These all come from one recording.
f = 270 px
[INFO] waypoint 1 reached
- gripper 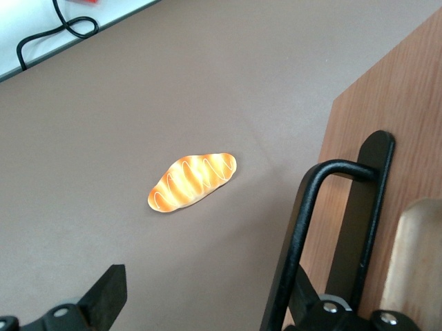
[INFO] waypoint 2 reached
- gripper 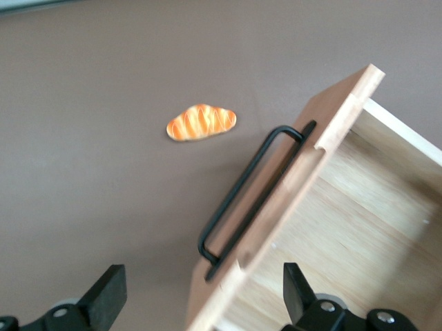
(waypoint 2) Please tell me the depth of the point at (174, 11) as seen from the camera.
53.7 centimetres
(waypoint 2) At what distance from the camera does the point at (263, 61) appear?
53.9 centimetres
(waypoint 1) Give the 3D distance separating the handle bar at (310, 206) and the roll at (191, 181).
27.7 centimetres
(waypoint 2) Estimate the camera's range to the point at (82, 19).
53.1 centimetres
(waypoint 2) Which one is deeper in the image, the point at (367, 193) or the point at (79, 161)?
the point at (79, 161)
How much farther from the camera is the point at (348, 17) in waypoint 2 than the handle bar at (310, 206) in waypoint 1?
40.8 centimetres
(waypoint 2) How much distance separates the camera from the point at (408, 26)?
53.7 centimetres
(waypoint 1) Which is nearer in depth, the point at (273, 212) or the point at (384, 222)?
the point at (384, 222)
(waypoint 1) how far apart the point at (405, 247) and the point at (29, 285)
45.4 centimetres
